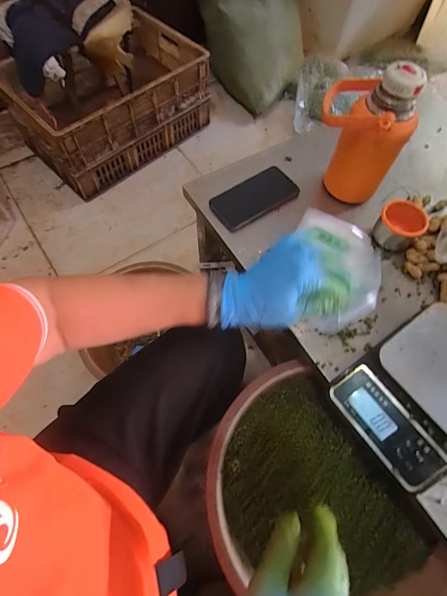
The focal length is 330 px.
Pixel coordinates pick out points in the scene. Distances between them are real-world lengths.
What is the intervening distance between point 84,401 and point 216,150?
47.72 inches

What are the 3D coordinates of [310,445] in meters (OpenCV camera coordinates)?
(0.127, 0.215, 0.482)

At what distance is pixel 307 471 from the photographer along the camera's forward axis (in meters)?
0.483

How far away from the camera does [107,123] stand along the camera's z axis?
108.3 cm

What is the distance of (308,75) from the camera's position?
5.268 feet

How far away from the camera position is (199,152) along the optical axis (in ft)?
4.562

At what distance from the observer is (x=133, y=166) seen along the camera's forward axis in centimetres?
124.7

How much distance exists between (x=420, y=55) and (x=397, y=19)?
358mm

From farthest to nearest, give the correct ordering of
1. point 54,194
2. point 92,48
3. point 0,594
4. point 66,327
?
point 54,194 → point 92,48 → point 66,327 → point 0,594

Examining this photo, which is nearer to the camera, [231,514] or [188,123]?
[231,514]

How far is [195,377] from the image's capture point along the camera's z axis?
0.460 m

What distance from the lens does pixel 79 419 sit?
0.466 meters

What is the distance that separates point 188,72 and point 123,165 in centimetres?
39.4

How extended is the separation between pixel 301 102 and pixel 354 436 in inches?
53.53

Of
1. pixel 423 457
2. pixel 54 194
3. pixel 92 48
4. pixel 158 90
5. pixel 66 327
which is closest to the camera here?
pixel 66 327

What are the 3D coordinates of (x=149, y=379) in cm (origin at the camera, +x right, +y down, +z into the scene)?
(-10.2, 11.3, 45.8)

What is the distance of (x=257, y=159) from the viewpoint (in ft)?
2.094

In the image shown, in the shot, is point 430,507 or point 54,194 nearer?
point 430,507

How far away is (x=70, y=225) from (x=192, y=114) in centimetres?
65.2

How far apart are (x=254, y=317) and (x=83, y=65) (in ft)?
3.822

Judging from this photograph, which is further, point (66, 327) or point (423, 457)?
point (423, 457)

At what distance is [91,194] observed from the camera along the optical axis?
3.966 feet

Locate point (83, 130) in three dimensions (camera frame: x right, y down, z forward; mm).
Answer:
(-434, -516, 1023)
